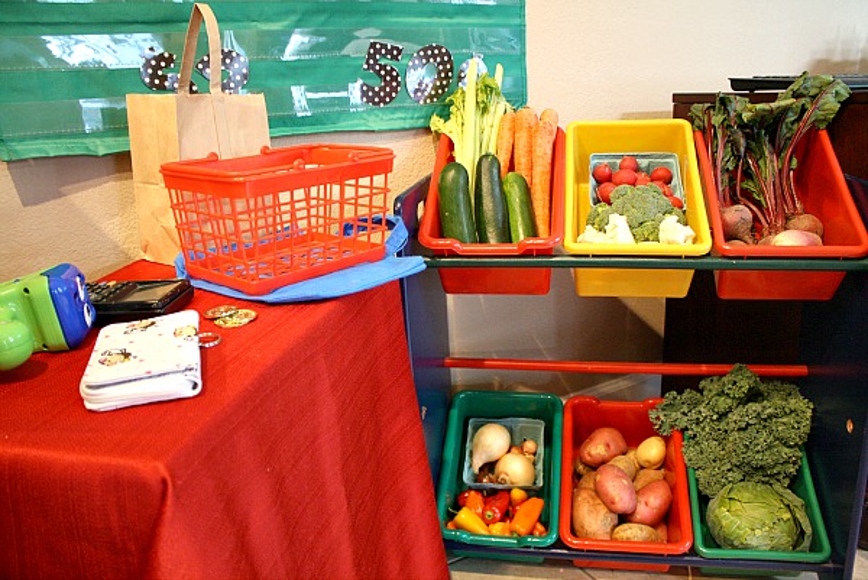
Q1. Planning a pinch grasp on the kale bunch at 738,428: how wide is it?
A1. Approximately 0.23 m

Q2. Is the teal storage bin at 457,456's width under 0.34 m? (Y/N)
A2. Y

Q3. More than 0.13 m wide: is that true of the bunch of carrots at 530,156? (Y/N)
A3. N

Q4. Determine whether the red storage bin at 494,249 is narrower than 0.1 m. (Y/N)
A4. N

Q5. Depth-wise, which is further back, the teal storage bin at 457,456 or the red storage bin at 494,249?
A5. The teal storage bin

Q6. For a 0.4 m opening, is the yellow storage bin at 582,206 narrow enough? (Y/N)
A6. Y

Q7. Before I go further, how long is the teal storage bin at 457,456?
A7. Approximately 0.27 m

